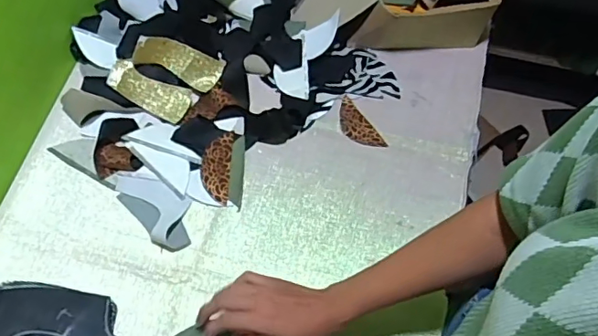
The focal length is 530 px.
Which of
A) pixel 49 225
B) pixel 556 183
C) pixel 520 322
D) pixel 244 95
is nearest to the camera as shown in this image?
pixel 520 322

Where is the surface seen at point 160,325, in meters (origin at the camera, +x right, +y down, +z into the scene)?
(-0.169, 0.193, 0.645)

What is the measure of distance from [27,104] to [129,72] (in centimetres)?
13.9

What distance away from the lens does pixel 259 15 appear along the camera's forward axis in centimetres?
83.2

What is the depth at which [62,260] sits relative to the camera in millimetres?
673

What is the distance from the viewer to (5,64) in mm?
641

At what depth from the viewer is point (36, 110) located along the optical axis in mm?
708

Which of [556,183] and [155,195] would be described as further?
[155,195]

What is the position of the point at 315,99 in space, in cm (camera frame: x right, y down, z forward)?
(2.4, -10.2, 78.1)

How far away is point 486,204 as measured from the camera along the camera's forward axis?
486 millimetres

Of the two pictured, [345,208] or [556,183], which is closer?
[556,183]

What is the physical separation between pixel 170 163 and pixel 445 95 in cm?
42.3

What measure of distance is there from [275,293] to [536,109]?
144.4 cm

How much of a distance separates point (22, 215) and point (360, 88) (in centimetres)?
50.6

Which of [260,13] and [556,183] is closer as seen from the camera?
[556,183]

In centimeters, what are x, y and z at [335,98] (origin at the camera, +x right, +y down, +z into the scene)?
(5.4, -10.5, 79.3)

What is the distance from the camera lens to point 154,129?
2.465 feet

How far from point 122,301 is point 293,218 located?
0.241 meters

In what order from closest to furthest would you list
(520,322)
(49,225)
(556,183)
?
(520,322)
(556,183)
(49,225)

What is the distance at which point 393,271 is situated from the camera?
1.700 ft

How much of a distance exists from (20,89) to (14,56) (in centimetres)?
4.3

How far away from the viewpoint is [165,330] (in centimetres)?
64.3

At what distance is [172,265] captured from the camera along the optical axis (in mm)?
673
